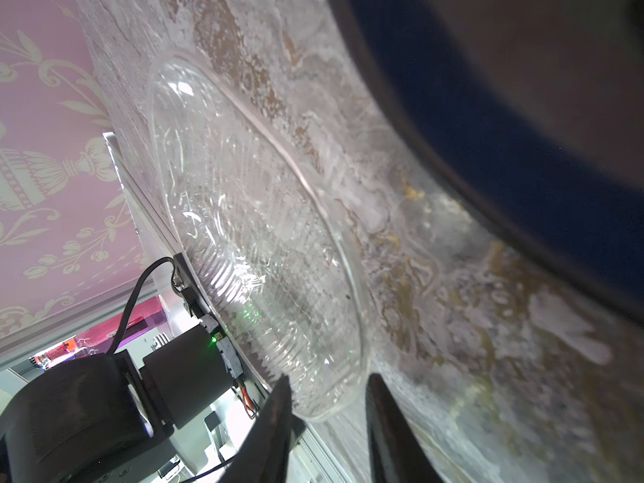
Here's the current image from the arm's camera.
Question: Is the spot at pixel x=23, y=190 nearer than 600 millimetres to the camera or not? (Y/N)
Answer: Y

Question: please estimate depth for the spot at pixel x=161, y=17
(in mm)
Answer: 129 millimetres

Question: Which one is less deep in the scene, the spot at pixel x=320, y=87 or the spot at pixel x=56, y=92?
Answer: The spot at pixel x=320, y=87

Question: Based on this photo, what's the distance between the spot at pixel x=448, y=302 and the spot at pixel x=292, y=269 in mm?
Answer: 73 millimetres

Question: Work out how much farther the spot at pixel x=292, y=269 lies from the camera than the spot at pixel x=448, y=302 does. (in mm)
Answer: 55 millimetres

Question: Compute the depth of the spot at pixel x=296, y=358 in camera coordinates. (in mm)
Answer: 152 millimetres

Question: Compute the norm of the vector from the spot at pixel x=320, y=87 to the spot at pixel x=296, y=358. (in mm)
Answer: 127 millimetres

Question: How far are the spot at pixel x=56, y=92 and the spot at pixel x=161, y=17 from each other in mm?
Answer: 293 millimetres

